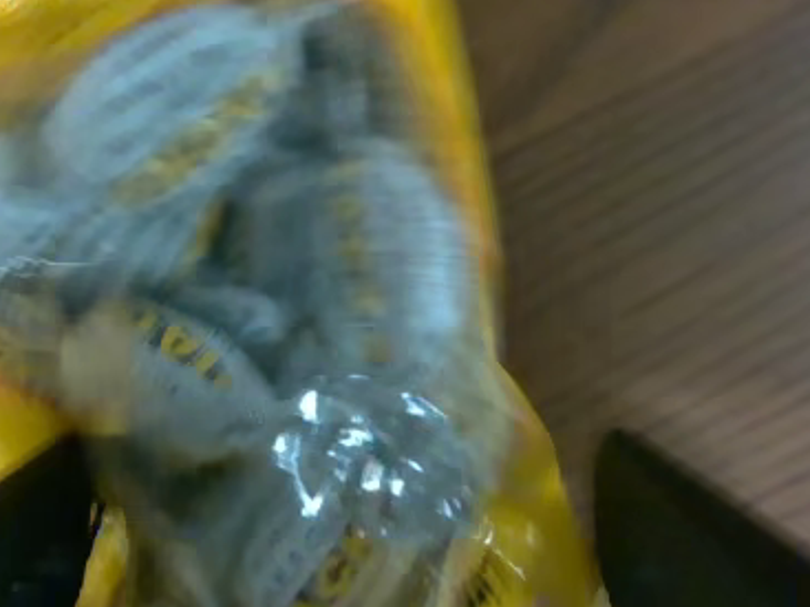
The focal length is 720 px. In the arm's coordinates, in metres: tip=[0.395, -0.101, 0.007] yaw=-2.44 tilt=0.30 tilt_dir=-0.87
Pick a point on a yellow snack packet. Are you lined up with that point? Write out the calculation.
Yellow snack packet: at (133, 140)
Spot straight below the gripper: (329, 489)
Gap right in the image ≈ -0.024 m
Gap up in the image ≈ 0.046 m
Image right, in the arm's axes = (cos(yaw), sin(yaw)) = (cos(-2.44), sin(-2.44)) = (-0.764, -0.645)
Image up, in the arm's axes = (-sin(yaw), cos(yaw)) = (0.645, -0.764)
Move = gap right × image right + gap up × image up = -0.024 × (-0.764, -0.645) + 0.046 × (0.645, -0.764) = (0.048, -0.020) m
Target = tip + move = (0.395, -0.101) + (0.048, -0.020) = (0.443, -0.121) m
Length of the move = √(0.048² + (-0.020)²) = 0.052 m
Lined up (within 0.02 m)? 0.052 ≥ 0.02, so no
